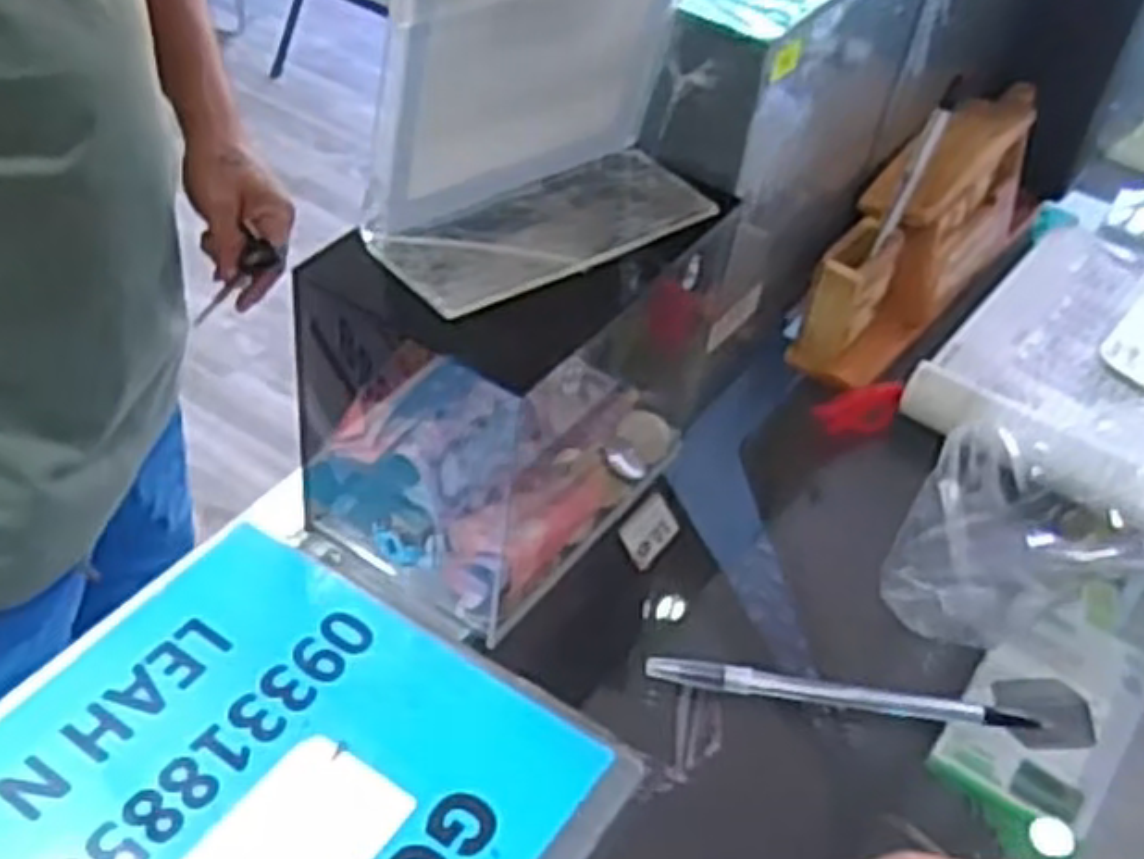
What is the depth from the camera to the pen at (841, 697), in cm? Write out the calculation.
Opposite edges: (643, 668), (1039, 722)
Physical size across the line of sight ≈ 15.6 cm
Size in the image = √((1039 − 643)² + (722 − 668)²) = 400 px
Focal length ≈ 1280 px
Depth = focal length × physical size ÷ size in the image = 1280 × 15.6 ÷ 400 = 49.9 cm
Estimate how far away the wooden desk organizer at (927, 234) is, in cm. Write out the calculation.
Opposite edges: (1036, 104), (787, 359)
Physical size across the line of sight ≈ 18.6 cm
Size in the image = √((1036 − 787)² + (359 − 104)²) = 356 px
Depth = focal length × physical size ÷ size in the image = 1280 × 18.6 ÷ 356 = 66.9 cm
